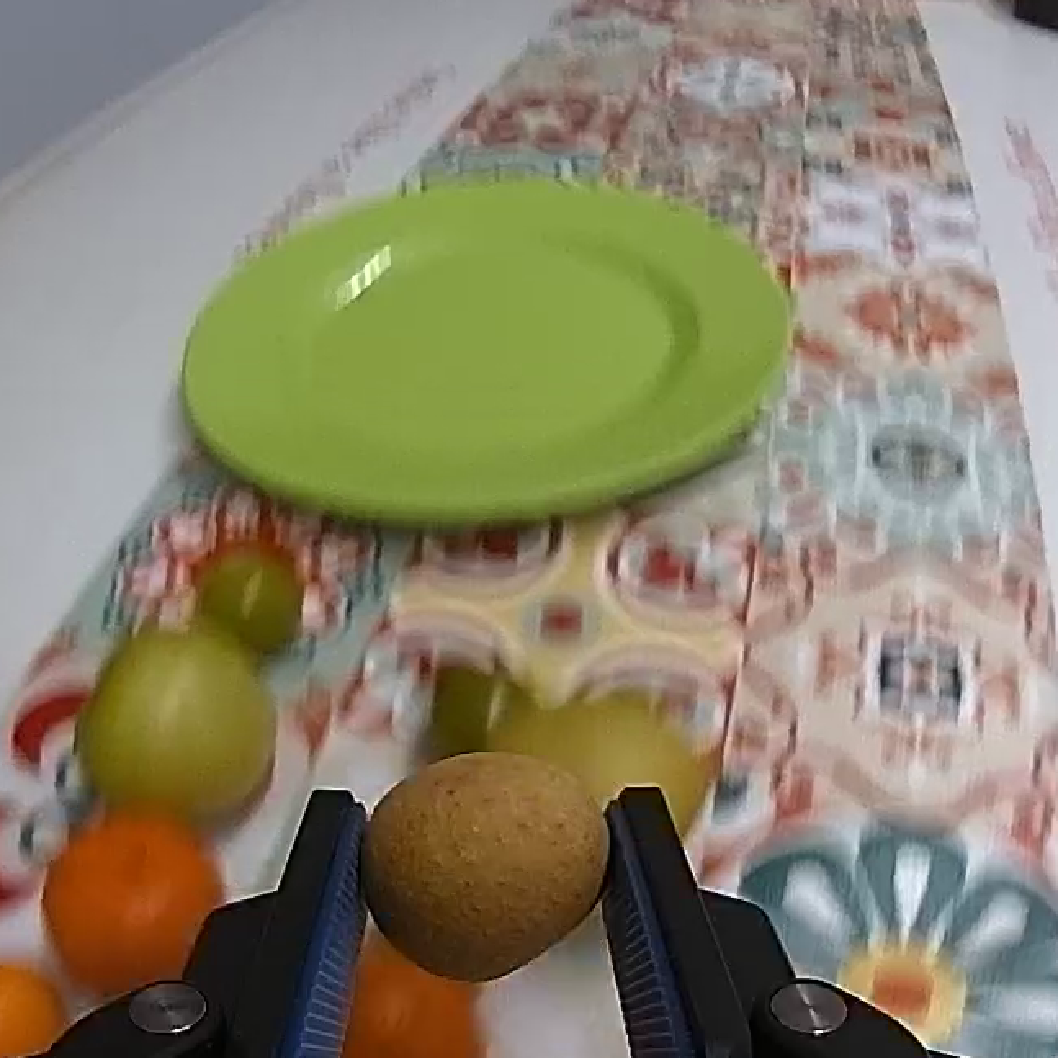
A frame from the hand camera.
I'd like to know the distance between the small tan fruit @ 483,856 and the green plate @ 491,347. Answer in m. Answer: roughly 0.281 m
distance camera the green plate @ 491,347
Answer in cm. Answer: Around 36.5 cm.
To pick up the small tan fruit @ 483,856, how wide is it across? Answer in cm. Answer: Best guess: 2.8 cm.
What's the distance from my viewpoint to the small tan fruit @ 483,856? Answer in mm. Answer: Estimated at 105 mm.
